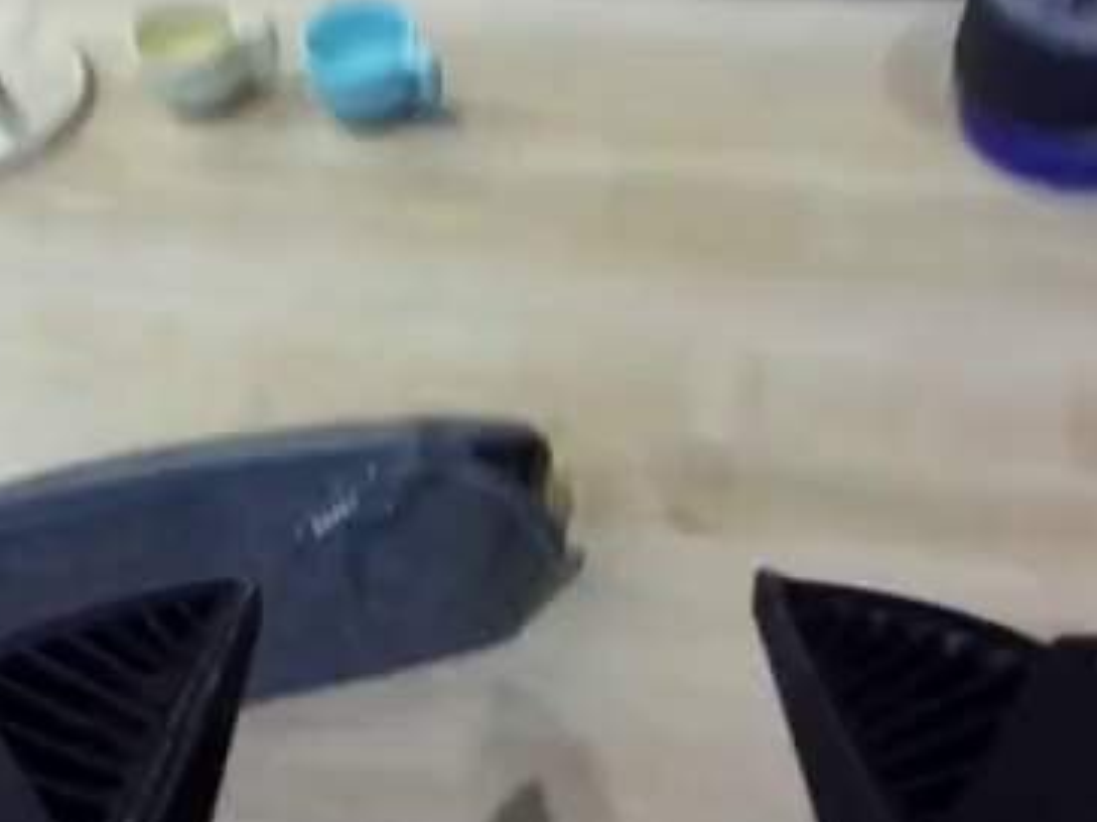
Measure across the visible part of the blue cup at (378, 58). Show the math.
Real size ≈ 5.8 cm
Edges: (308, 72), (429, 48)
Size in the image = √((429 − 308)² + (72 − 48)²) = 123 px
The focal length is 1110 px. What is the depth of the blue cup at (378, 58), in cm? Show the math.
Depth = focal length × real size / size in the image = 1110 × 5.8 / 123 = 52.3 cm
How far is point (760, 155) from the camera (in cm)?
51.4
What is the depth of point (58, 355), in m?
0.50
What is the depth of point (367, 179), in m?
0.53
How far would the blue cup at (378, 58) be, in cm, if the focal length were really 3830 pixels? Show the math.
Depth = focal length × real size / size in the image = 3830 × 5.8 / 123 = 180.6 cm
